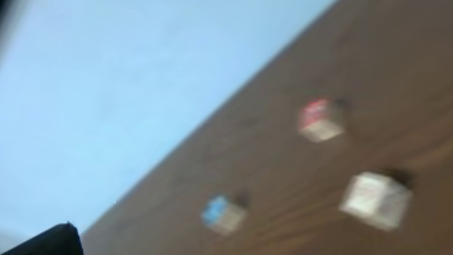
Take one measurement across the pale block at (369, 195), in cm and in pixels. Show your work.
True span ~ 4.6 cm
Opposite edges: (348, 185), (403, 213)
Span in pixels = sqrt((403 - 348)**2 + (213 - 185)**2) = 62 px
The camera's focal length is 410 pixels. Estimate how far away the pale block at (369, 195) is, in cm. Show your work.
Distance = focal length * true span / span in pixels = 410 * 4.6 / 62 = 30.4 cm
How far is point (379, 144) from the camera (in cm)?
36.1
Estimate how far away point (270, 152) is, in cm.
50.0
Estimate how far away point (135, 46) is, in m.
0.657
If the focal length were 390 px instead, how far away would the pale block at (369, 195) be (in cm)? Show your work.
Distance = focal length * true span / span in pixels = 390 * 4.6 / 62 = 28.9 cm
